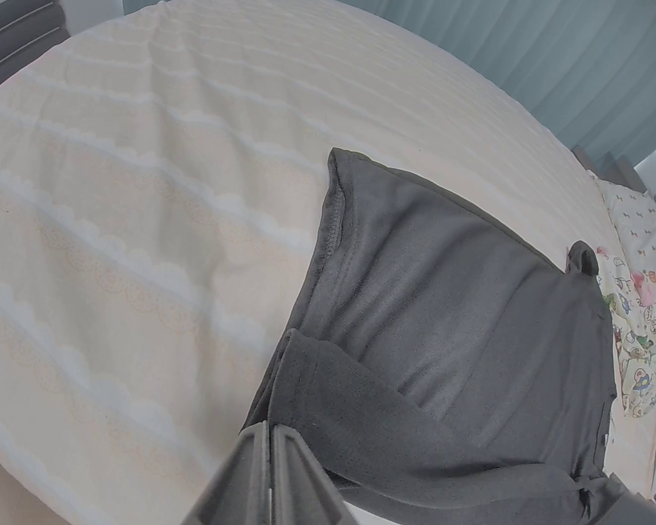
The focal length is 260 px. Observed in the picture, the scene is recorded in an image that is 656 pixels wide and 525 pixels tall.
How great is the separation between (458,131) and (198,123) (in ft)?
1.317

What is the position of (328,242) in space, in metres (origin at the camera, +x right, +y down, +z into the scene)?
(0.001, -0.015, 0.192)

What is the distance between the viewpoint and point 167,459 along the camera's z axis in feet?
0.309

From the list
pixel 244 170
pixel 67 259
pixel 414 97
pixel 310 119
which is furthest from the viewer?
pixel 414 97

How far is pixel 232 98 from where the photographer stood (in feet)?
0.813

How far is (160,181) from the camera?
6.63 inches

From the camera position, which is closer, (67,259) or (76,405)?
(76,405)

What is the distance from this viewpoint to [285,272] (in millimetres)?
173

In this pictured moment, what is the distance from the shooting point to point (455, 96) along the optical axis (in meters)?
0.518

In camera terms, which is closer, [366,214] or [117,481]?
[117,481]

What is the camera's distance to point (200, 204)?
6.78 inches

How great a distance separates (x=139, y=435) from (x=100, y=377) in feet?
0.133

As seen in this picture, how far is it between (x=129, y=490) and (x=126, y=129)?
0.950 feet

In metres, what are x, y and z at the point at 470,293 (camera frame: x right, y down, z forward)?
(0.129, 0.024, 0.223)

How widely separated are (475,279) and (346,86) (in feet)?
1.003

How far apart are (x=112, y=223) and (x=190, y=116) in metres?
0.138

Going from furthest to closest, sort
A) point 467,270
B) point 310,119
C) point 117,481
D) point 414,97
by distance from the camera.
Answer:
point 414,97 → point 310,119 → point 467,270 → point 117,481

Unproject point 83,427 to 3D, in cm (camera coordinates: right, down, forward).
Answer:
(-13.0, 8.9, 8.1)

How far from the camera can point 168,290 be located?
13.6 centimetres

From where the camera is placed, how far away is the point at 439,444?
0.499 feet

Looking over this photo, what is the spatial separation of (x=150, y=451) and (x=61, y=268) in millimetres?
133

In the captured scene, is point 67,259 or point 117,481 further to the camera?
point 67,259

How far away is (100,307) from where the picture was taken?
11.5 centimetres
